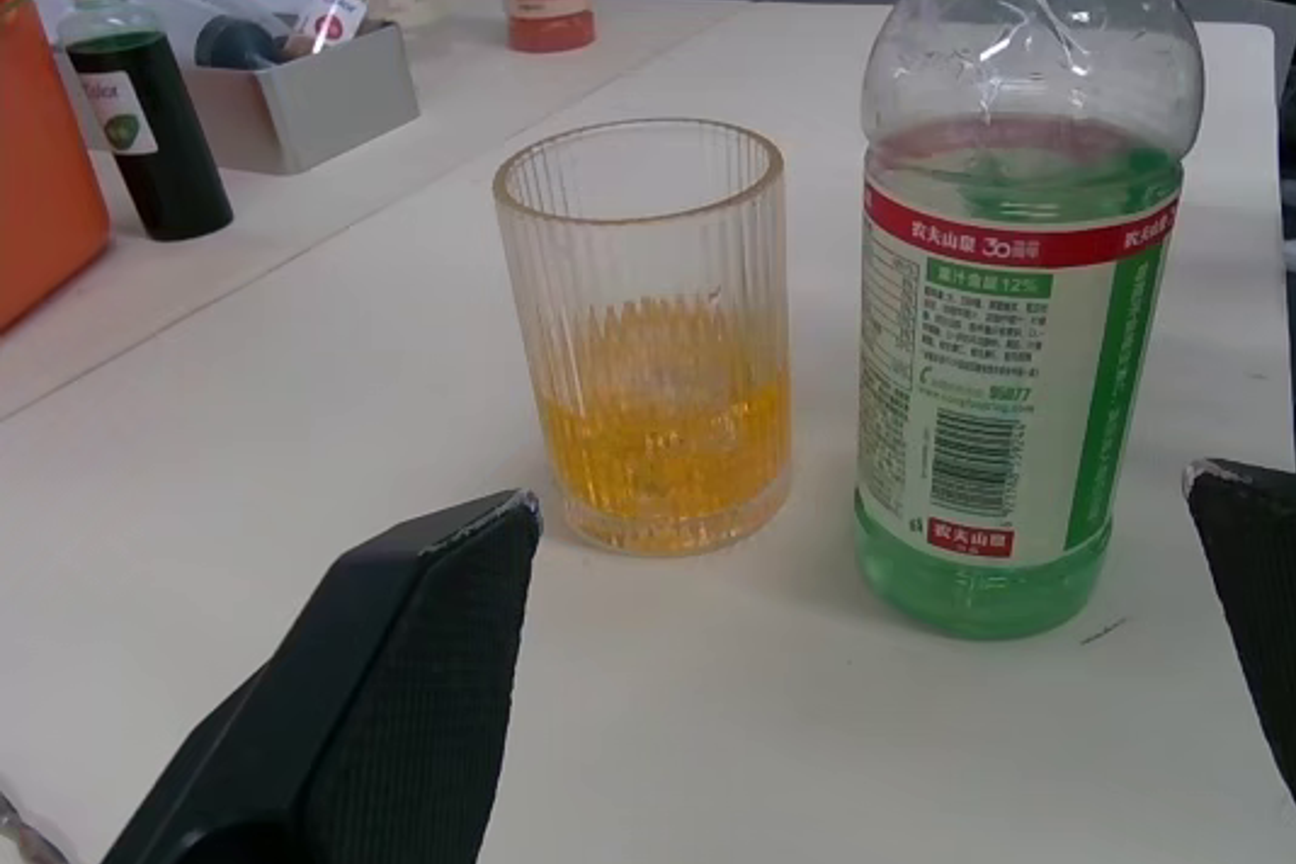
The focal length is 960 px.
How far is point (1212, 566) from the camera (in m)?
0.10
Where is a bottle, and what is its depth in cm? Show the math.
Pixel: (1032, 91)
Edge pixels: (866, 233), (1165, 240)
Size in the image = √((1165 − 866)² + (240 − 233)²) = 299 px
True size ≈ 5.5 cm
Distance from the camera = focal length × true size / size in the image = 960 × 5.5 / 299 = 17.7 cm
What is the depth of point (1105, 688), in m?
0.20
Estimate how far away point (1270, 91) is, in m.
0.52
